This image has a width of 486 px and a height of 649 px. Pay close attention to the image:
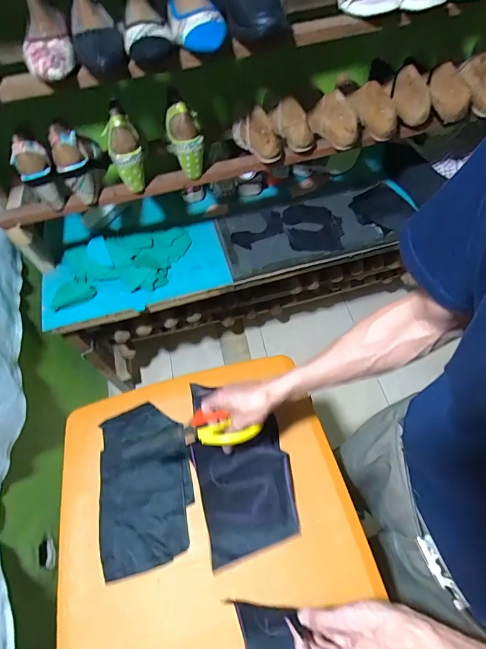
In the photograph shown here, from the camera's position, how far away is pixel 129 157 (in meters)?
0.744

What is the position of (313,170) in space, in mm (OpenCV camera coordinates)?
(232, -502, 1199)

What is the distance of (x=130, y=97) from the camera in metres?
0.776

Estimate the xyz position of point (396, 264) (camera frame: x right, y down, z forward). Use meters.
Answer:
(0.539, -0.210, 1.289)

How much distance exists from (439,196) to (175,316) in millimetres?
935

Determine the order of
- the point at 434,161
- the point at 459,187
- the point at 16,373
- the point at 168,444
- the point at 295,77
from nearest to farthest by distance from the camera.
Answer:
the point at 459,187
the point at 168,444
the point at 16,373
the point at 295,77
the point at 434,161

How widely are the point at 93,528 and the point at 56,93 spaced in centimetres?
74.0

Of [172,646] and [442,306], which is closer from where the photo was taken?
[442,306]

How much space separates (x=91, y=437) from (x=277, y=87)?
3.291 ft

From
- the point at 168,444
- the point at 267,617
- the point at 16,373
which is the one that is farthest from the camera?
the point at 16,373

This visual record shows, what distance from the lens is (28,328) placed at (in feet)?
3.471

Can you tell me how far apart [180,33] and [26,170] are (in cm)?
38.8

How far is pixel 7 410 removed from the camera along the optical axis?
79.2cm

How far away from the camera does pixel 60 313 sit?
3.206 feet

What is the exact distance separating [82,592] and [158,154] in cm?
96.3

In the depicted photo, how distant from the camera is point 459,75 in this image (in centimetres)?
85.5

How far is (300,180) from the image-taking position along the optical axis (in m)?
1.191

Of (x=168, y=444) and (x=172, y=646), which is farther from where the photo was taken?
(x=168, y=444)

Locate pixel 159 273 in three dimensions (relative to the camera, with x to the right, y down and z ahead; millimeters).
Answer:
(-230, -140, 1004)

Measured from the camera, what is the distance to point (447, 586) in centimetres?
40.9

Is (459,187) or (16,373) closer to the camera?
(459,187)

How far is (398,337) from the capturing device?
45.7 cm

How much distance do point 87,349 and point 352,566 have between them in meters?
0.941
